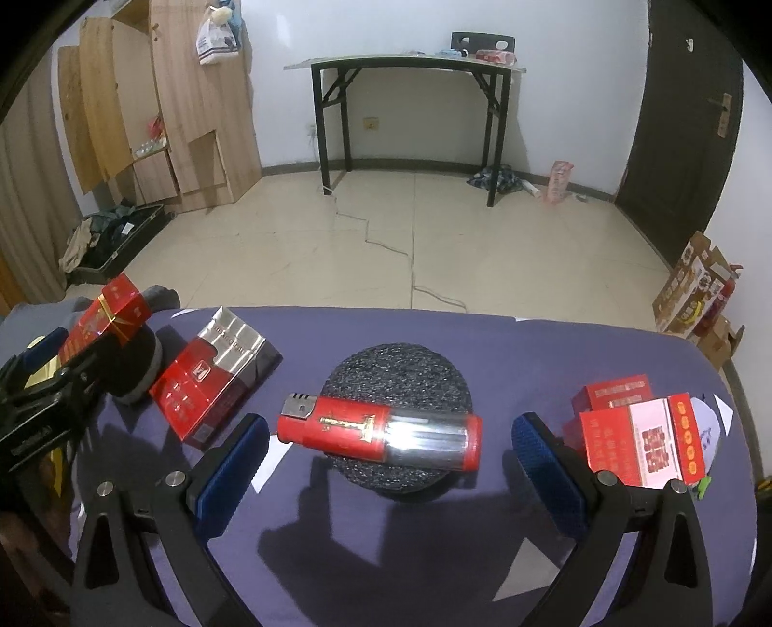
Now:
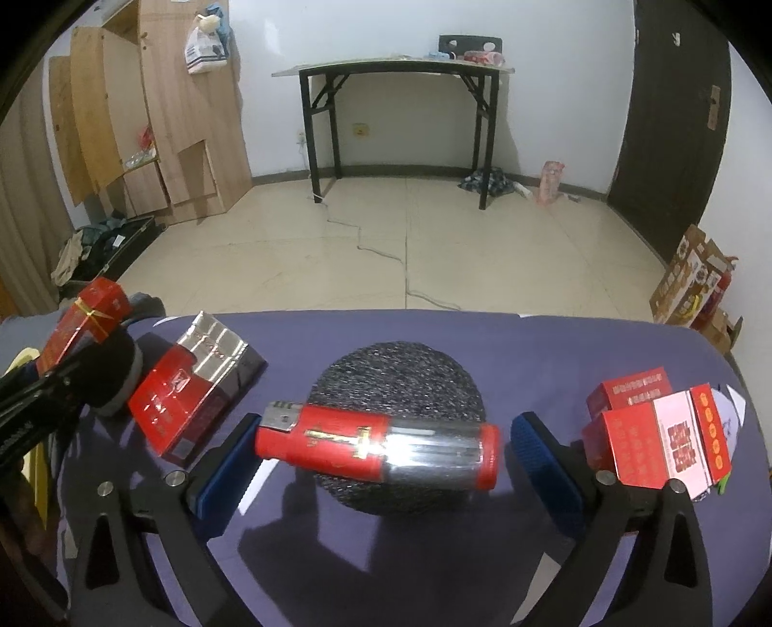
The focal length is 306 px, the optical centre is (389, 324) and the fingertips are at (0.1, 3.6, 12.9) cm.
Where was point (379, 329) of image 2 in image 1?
[384, 329]
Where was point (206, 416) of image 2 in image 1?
[225, 404]
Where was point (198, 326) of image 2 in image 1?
[218, 321]
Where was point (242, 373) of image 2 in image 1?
[259, 365]
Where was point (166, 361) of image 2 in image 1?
[188, 353]
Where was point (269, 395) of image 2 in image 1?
[284, 386]
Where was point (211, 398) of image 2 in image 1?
[231, 387]
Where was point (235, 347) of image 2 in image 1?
[254, 342]
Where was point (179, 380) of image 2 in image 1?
[200, 371]
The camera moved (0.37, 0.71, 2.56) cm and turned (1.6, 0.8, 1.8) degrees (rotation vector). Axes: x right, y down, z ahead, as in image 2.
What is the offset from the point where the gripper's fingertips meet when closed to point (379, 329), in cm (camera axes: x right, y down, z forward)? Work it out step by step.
Same point in image 1: (384, 329)
Lens distortion: small
Corrected for the turn = (384, 329) rotated by (-1.6, -0.8, -1.8) degrees = (380, 338)
Parallax in y = 338 - 329 = 9 px, too small to triangulate
Estimated depth ≈ 18.7 cm
Right of the camera = (x - centre x) · depth / focal length = (379 - 389) · 18.7 / 306 = -0.6 cm
Down from the camera = (y - centre y) · depth / focal length = (329 - 324) · 18.7 / 306 = 0.3 cm
Offset = (right, down, depth) - fingertips = (-0.6, 0.3, 18.7) - (0.1, 3.6, 12.9) = (-0.7, -3.3, 5.8) cm
Would closing now pinch that exact spot? no
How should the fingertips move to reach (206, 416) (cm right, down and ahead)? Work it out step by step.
Same point in image 1: (225, 404)
Lens distortion: too large to triangulate
Estimated depth ≈ 13.6 cm
Right of the camera ≈ -9.8 cm
Down from the camera ≈ 4.9 cm
Offset = (right, down, depth) - fingertips = (-9.8, 4.9, 13.6) - (0.1, 3.6, 12.9) = (-9.9, 1.3, 0.7) cm
Would closing now pinch that exact spot? no
